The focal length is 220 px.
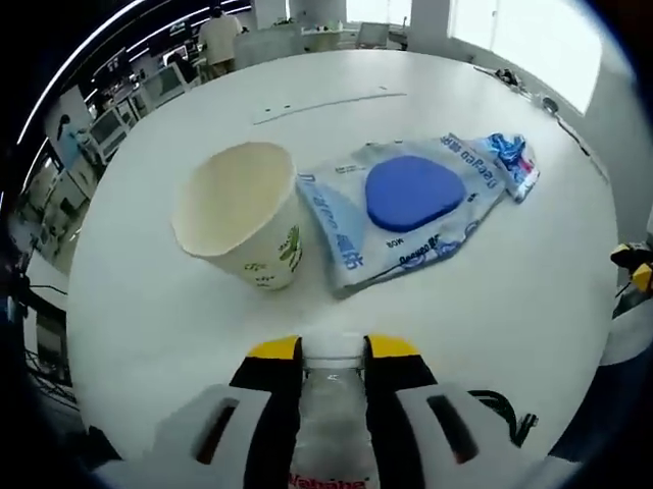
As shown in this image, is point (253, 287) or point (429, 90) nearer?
point (253, 287)

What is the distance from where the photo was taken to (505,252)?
0.509 feet

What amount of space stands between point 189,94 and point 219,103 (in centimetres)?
35.4

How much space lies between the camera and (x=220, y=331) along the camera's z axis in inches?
5.23

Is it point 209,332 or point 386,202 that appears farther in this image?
point 386,202

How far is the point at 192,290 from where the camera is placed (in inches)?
5.86

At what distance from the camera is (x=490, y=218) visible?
175 millimetres

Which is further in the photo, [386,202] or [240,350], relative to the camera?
[386,202]

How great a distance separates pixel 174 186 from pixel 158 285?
13.8 centimetres

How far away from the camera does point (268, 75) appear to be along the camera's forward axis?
44.2 centimetres

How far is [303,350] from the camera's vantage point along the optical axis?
0.329 ft

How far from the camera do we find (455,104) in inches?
12.73

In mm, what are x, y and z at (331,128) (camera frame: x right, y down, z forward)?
(-3, -147, 254)

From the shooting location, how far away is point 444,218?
167mm

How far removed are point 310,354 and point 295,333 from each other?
0.119 feet

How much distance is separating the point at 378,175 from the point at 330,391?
6.61 inches

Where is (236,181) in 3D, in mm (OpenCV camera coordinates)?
(-53, -33, 106)
